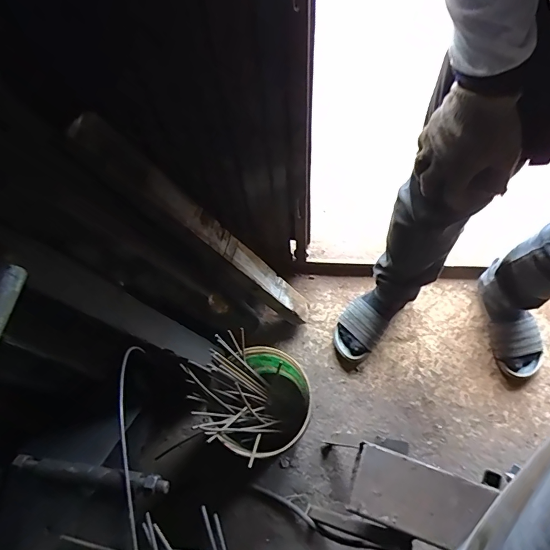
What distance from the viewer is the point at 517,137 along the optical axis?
45.8 centimetres

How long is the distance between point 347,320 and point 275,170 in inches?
15.98

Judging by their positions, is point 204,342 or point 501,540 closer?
point 501,540

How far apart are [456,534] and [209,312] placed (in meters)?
0.553

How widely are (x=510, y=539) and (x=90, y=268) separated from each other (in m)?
0.559

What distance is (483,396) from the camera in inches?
33.93

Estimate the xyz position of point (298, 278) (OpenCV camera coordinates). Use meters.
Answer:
(0.061, 0.010, 1.002)

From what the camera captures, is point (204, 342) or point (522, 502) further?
point (204, 342)

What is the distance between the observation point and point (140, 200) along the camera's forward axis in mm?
612

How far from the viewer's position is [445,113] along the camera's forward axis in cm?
48.8

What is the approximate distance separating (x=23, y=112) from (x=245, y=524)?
784mm

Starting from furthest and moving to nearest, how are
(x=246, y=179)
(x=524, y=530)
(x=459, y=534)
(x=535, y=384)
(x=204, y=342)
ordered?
(x=535, y=384) > (x=204, y=342) > (x=246, y=179) > (x=459, y=534) > (x=524, y=530)

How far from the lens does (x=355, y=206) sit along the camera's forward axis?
107.9cm

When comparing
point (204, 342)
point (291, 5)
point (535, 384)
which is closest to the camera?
point (291, 5)

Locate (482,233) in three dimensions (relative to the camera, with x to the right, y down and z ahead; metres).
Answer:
(0.451, -0.091, 0.850)

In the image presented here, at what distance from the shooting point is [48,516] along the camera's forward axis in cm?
58.7

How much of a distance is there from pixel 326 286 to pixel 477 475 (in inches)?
20.29

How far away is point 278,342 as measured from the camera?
0.938 metres

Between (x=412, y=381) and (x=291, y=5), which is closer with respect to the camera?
(x=291, y=5)

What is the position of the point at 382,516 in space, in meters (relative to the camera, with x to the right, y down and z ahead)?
(0.149, 0.335, 0.542)

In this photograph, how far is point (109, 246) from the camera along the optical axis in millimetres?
594

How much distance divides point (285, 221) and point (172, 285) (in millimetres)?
270

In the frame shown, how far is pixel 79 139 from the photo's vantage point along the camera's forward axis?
1.829 feet
